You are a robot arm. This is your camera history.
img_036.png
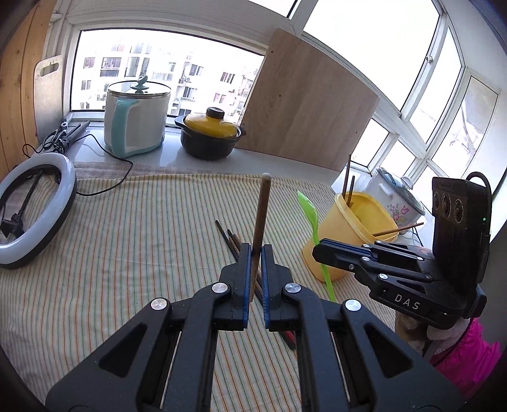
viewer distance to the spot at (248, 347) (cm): 20.0
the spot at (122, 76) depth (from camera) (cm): 41.2
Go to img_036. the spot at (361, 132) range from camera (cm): 74.8
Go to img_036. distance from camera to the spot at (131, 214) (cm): 27.8
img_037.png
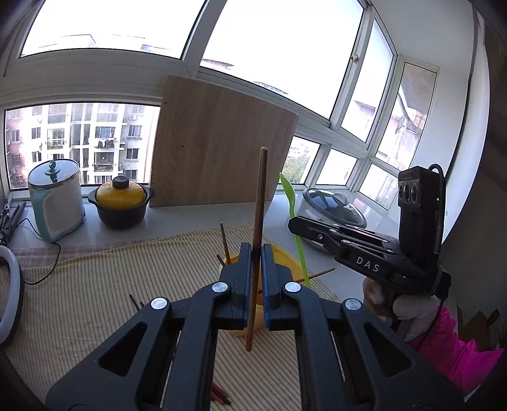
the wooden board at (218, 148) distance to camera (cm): 63.0
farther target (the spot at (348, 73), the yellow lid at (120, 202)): spot at (348, 73)
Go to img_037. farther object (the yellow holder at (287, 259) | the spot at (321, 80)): spot at (321, 80)
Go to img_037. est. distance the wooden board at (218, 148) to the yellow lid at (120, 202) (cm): 36.0
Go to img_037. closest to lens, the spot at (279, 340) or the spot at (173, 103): spot at (279, 340)
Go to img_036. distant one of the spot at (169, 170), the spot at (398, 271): spot at (169, 170)
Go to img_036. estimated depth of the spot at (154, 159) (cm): 41.5
